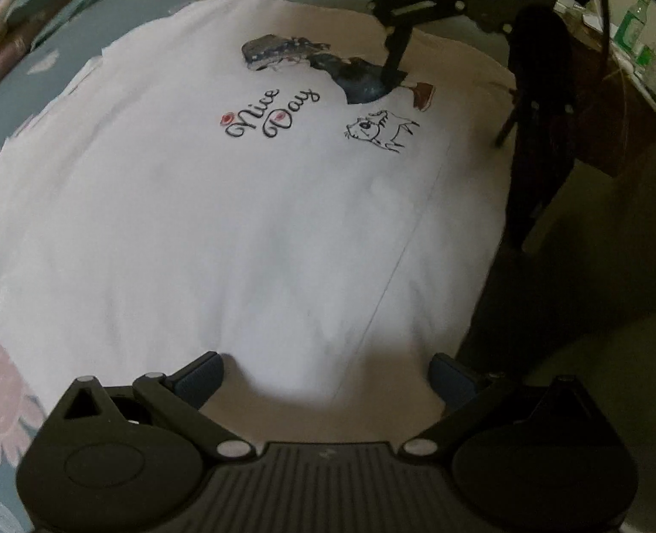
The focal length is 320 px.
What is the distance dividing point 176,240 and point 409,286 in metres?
0.15

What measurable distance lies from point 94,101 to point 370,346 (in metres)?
0.40

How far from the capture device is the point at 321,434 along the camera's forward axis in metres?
0.14

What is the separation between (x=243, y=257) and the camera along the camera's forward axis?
0.595 ft

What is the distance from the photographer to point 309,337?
0.532 ft

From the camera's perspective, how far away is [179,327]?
16.8 cm

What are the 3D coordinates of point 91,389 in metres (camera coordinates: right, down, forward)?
(-0.072, 0.037, 0.071)

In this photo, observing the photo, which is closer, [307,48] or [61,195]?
[61,195]

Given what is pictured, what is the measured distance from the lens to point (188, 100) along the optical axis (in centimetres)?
24.5

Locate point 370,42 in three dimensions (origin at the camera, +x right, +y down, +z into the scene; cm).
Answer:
(4.5, -23.1, 26.7)

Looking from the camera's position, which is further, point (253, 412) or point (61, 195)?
point (61, 195)

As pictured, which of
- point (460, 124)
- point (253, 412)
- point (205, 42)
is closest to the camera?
point (253, 412)

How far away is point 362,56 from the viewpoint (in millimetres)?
256

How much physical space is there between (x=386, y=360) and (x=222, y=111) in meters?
0.23

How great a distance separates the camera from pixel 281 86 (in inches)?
9.48

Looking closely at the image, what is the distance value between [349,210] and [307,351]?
3.36 inches

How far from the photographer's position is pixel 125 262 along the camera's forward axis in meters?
0.19

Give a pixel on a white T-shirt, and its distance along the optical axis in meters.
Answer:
[228,231], 0.190 meters

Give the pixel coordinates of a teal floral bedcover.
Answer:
[14,99]
